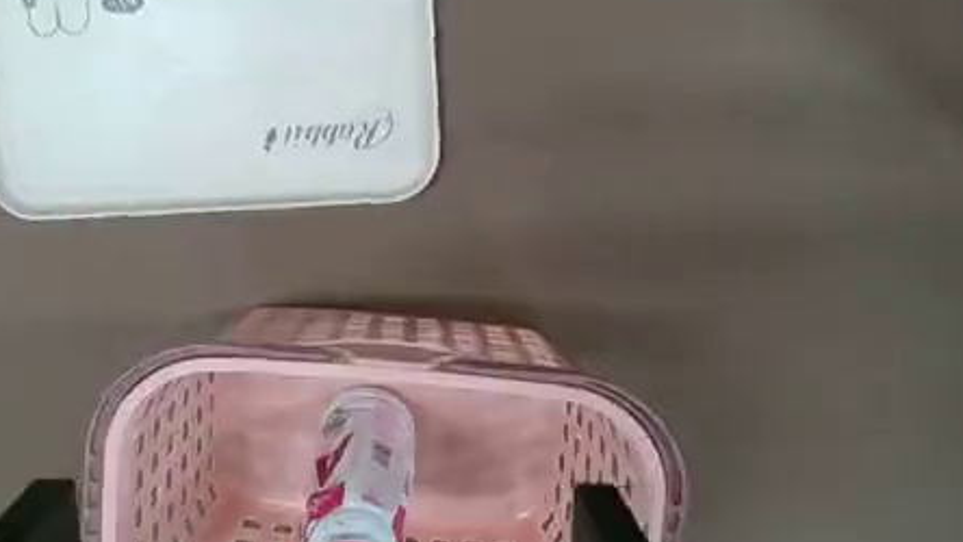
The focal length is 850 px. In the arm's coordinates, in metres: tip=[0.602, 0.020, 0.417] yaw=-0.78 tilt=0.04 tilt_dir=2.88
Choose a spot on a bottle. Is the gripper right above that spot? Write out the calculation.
Bottle: pixel (363, 469)
Where the gripper would land: (393, 207)
Gap right in the image ≈ -0.014 m
Gap up in the image ≈ -0.129 m
Image right, in the arm's axes = (cos(yaw), sin(yaw)) = (cos(-0.78), sin(-0.78)) = (0.711, -0.703)
Image up, in the arm's axes = (-sin(yaw), cos(yaw)) = (0.703, 0.711)
Move = gap right * image right + gap up * image up = -0.014 * (0.711, -0.703) + (-0.129) * (0.703, 0.711) = (-0.101, -0.082) m
Target = tip + move = (0.602, 0.020) + (-0.101, -0.082) = (0.501, -0.062) m
Length of the move = sqrt((-0.101)^2 + (-0.082)^2) = 0.130 m
Lined up (within 0.02 m)? 0.130 >= 0.02, so no
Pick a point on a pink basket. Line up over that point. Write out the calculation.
Pink basket: pixel (200, 447)
Where the gripper would land: (393, 207)
Gap right in the image ≈ -0.129 m
Gap up in the image ≈ -0.157 m
Image right, in the arm's axes = (cos(yaw), sin(yaw)) = (cos(-0.78), sin(-0.78)) = (0.711, -0.703)
Image up, in the arm's axes = (-sin(yaw), cos(yaw)) = (0.703, 0.711)
Move = gap right * image right + gap up * image up = -0.129 * (0.711, -0.703) + (-0.157) * (0.703, 0.711) = (-0.202, -0.021) m
Target = tip + move = (0.602, 0.020) + (-0.202, -0.021) = (0.400, -0.001) m
Length of the move = sqrt((-0.202)^2 + (-0.021)^2) = 0.203 m
Already lined up (within 0.02 m)? 0.203 >= 0.02, so no
